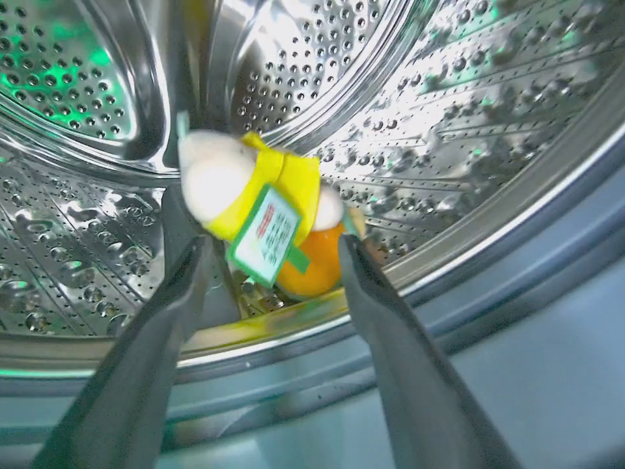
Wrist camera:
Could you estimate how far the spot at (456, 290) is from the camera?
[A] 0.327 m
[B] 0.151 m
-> B
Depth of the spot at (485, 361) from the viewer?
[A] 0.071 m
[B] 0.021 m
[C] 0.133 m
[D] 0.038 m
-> C
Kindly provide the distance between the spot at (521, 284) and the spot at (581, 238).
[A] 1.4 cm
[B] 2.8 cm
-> B
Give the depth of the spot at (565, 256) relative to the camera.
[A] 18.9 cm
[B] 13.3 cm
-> B
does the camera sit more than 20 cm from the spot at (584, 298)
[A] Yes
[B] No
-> B
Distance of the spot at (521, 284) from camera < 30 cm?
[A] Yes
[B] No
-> A
